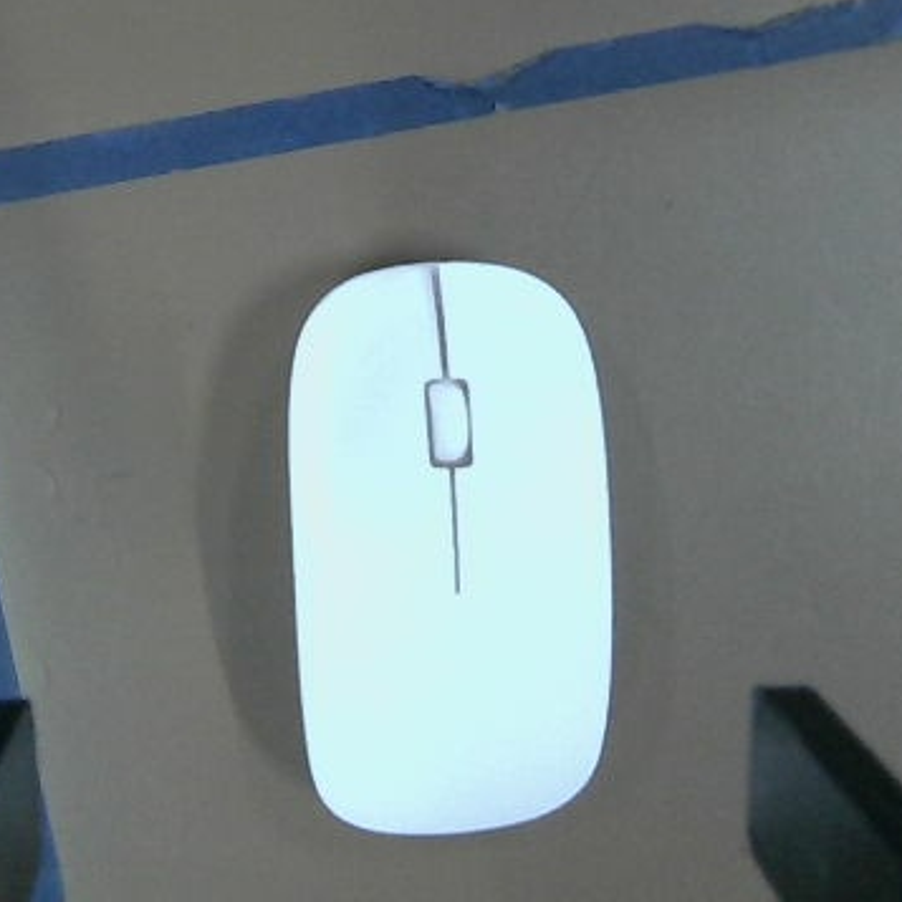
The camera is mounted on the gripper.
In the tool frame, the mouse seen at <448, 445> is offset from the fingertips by 14 mm right, 28 mm up and 48 mm forward.
